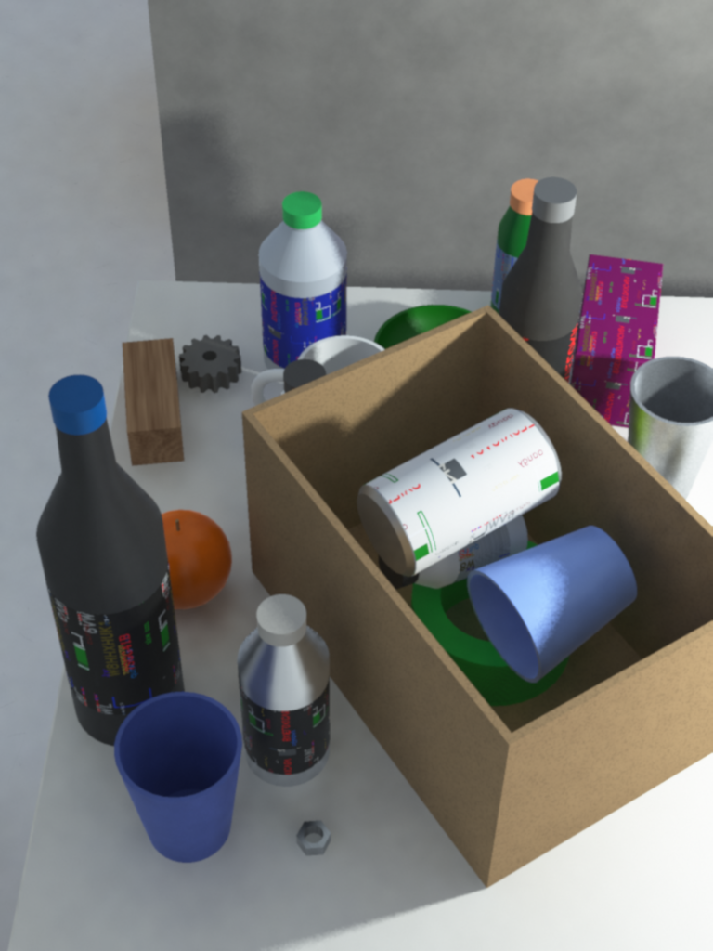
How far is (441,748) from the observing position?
0.950 metres

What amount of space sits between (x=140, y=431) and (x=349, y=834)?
0.362 m

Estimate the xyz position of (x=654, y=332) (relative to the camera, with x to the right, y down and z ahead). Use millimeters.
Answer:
(234, -112, 1216)

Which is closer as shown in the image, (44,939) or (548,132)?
(44,939)

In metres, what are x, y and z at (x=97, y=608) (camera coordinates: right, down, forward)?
(-0.155, 0.080, 0.931)

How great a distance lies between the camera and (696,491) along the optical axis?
120.6 centimetres

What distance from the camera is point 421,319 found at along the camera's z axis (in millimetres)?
1308

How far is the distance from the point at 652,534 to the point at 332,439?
0.231m

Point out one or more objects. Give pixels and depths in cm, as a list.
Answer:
- can (459, 491): 97.8 cm
- cup (677, 401): 118.1 cm

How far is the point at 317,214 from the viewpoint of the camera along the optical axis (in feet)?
3.870

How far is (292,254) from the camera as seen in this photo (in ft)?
3.908

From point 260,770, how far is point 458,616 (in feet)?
0.628

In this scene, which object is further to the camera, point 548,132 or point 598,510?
point 548,132

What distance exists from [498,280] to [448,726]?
0.495 m

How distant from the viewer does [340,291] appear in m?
1.224

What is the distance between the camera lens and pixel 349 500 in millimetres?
1148

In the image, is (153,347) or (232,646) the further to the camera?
(153,347)

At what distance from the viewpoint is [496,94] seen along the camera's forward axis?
1.492 meters
